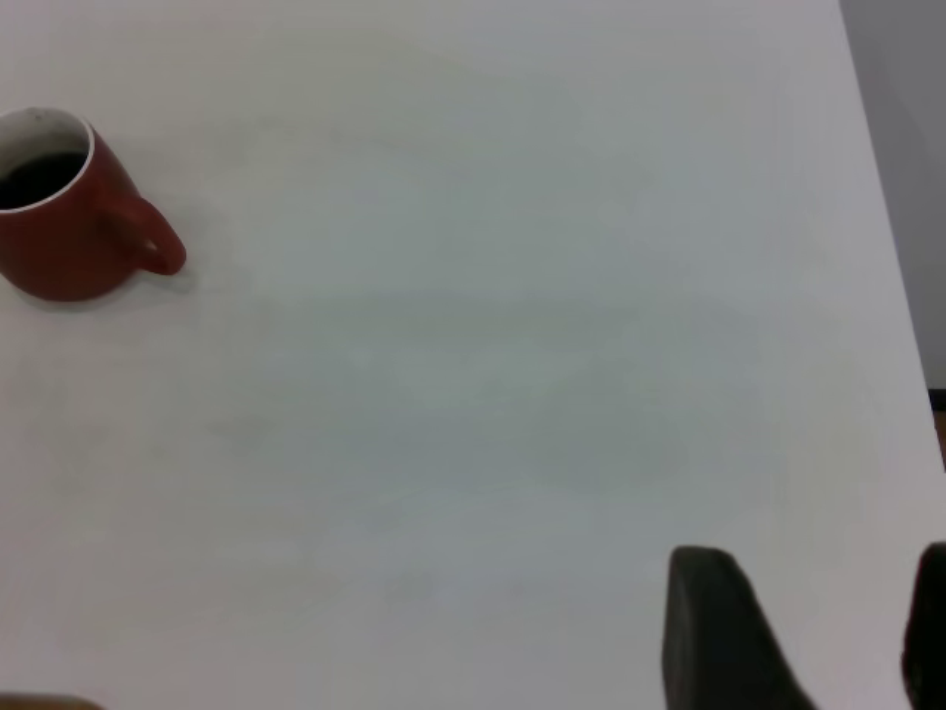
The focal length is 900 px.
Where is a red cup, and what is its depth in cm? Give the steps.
Position in the image: (74, 243)
Edge pixels: (93, 129), (93, 296)
Size in the image = 296 − 129 = 167 px
Physical size ≈ 10.3 cm
Depth = focal length × physical size ÷ size in the image = 900 × 10.3 ÷ 167 = 55.5 cm
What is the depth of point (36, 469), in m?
0.499
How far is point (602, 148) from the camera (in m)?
0.619
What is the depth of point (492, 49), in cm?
66.4
